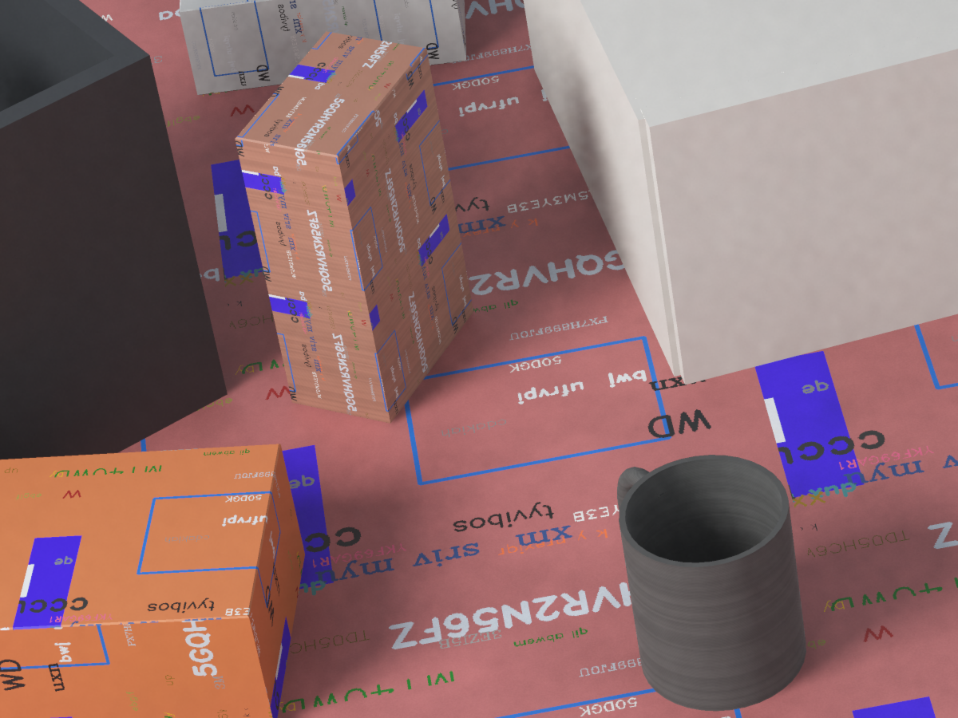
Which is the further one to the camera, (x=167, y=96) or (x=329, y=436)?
(x=167, y=96)

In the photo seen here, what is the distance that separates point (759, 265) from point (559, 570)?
0.645ft

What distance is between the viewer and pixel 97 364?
6.943ft

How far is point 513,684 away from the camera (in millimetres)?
1970

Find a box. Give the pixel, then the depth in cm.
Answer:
[356, 225], 206.3 cm

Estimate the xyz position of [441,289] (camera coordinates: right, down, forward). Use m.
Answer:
(-0.020, -0.037, 2.163)

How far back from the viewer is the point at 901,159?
207.7cm

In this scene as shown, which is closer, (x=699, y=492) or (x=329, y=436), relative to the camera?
(x=699, y=492)

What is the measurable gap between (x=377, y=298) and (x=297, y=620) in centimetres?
17.9

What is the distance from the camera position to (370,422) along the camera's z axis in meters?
2.143

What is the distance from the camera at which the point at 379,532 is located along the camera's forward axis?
6.798 ft

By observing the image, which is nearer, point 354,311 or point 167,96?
point 354,311

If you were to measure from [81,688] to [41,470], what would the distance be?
0.416 ft

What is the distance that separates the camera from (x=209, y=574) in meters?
1.950

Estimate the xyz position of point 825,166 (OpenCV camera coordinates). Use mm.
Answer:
(175, -97, 2068)

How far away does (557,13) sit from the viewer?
222.2 centimetres

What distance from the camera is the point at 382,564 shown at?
205.2 centimetres

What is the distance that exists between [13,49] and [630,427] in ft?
1.268
